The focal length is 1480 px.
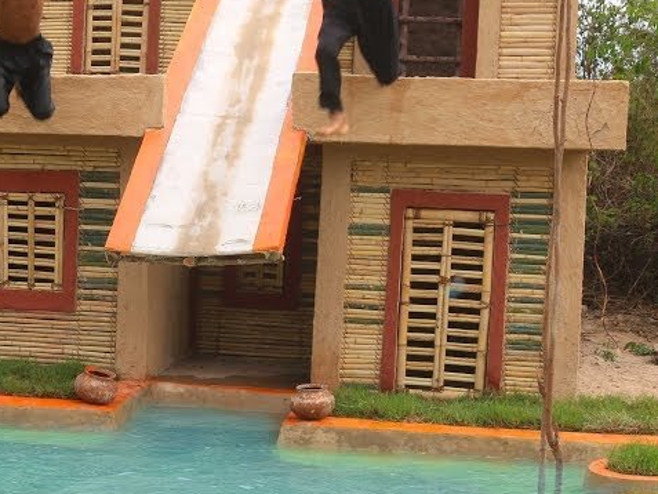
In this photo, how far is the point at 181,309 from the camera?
1293 centimetres

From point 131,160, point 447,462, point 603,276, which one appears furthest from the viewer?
point 603,276

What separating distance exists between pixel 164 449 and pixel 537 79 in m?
4.28

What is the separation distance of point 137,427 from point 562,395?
315 centimetres

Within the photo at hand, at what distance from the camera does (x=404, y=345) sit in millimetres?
11140

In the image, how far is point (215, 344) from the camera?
1350 cm

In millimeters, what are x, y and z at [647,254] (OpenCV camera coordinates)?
(3400, 88, 16378)

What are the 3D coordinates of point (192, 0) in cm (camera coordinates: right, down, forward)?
(-121, -217, 1307)

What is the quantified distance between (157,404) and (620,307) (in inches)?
268

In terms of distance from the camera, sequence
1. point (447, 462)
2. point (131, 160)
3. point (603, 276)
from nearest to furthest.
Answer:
point (447, 462) → point (131, 160) → point (603, 276)

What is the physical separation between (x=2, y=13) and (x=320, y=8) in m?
2.94

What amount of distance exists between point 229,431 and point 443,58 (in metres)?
5.54

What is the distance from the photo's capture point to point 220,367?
1251cm

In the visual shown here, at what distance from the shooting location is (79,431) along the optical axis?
10.1 metres

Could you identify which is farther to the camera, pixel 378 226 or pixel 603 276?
pixel 603 276

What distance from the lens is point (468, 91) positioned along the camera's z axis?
10654 millimetres

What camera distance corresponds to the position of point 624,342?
14.4 meters

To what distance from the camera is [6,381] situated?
10736mm

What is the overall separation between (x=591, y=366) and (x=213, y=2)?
14.7ft

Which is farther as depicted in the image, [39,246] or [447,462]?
[39,246]

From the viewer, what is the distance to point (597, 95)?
34.8 ft

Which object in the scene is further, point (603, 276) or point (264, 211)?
point (603, 276)

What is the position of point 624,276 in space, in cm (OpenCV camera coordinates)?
(322, 33, 1672)
